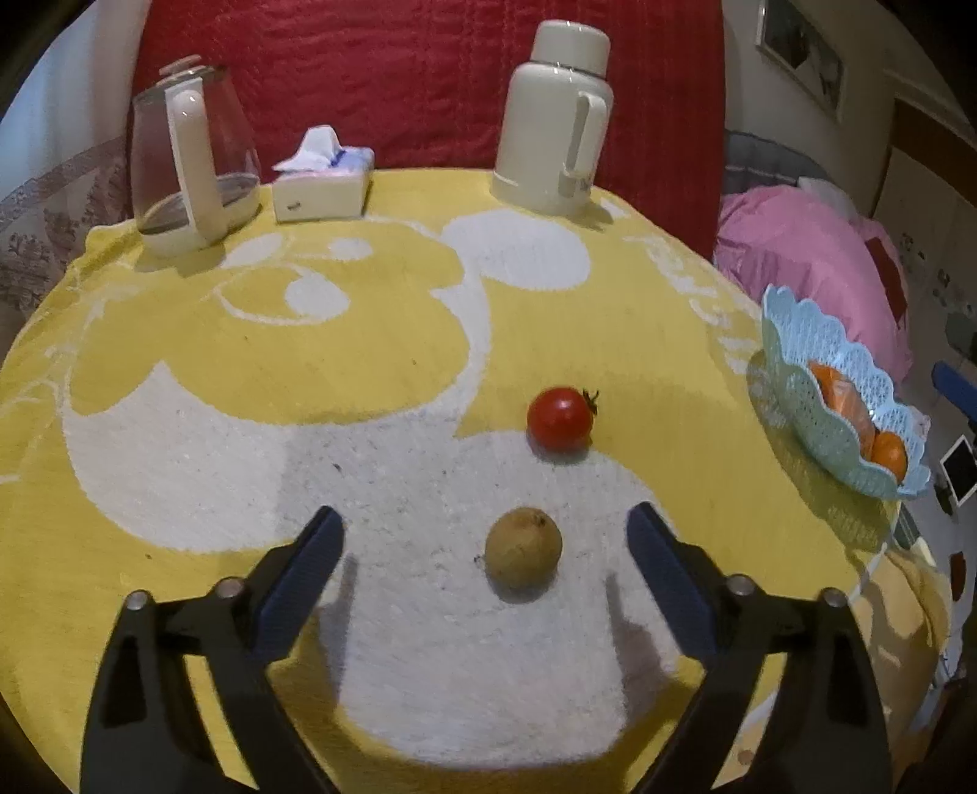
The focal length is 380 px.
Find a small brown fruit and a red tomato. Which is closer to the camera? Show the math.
Small brown fruit: pixel (523, 546), depth ≈ 11.7 cm
Red tomato: pixel (561, 418), depth ≈ 16.0 cm
Depths: 11.7 < 16.0
Answer: small brown fruit
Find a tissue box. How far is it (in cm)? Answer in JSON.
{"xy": [323, 183], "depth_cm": 29.4}
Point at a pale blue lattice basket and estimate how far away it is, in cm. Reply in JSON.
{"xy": [794, 342], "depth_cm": 25.9}
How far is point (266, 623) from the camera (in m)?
0.06
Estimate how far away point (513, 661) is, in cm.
10.8
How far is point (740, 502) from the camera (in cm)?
16.3
